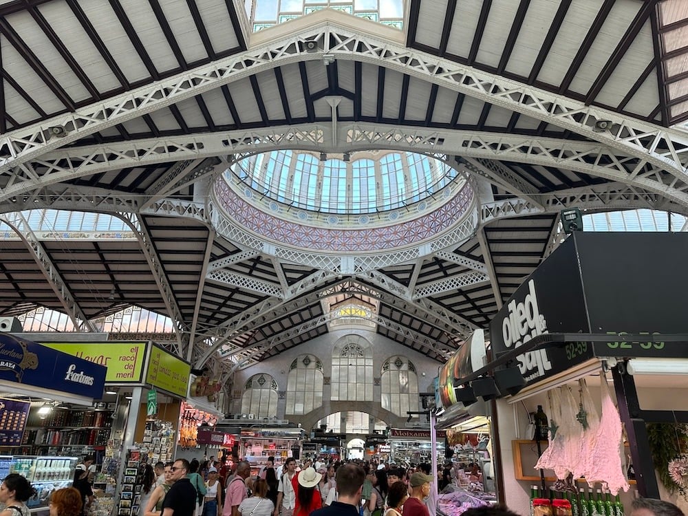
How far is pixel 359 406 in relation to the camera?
36.9 m

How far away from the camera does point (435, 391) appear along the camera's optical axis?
47.2 ft

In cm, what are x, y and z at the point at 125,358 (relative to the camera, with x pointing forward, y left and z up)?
(1070, 511, -234)

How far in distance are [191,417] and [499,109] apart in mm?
15333

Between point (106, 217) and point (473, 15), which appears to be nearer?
point (473, 15)

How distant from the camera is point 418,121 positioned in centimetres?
1296

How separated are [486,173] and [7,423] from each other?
1375 cm

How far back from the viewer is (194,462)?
318 inches

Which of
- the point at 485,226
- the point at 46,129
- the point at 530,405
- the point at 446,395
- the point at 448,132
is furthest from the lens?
the point at 485,226

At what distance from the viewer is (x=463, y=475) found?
400 inches

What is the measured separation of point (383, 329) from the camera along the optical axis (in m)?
38.4

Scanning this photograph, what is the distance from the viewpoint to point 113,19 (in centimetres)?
907

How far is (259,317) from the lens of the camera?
26.9m

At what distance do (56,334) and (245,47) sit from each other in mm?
8434

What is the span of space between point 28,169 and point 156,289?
14515 millimetres

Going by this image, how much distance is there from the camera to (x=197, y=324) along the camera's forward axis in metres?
27.3

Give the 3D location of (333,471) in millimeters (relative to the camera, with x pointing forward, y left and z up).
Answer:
(13047, 304, -6091)

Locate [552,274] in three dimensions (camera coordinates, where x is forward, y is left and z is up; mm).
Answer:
(4379, -1992, -161)

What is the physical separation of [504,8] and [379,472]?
36.2 feet

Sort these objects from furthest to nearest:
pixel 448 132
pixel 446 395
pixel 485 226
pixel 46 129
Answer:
1. pixel 485 226
2. pixel 448 132
3. pixel 46 129
4. pixel 446 395

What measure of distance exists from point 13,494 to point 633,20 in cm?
1078

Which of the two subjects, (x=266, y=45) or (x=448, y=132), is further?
(x=448, y=132)

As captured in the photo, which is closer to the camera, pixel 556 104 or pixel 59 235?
pixel 556 104
